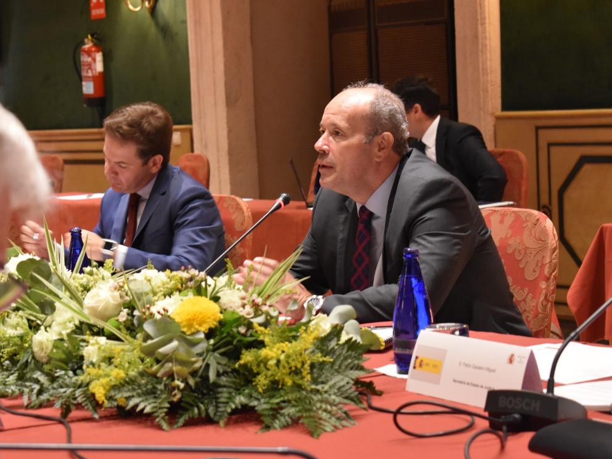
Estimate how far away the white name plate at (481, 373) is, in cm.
156.3
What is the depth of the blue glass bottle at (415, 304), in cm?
180.9
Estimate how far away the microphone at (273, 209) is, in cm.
238.3
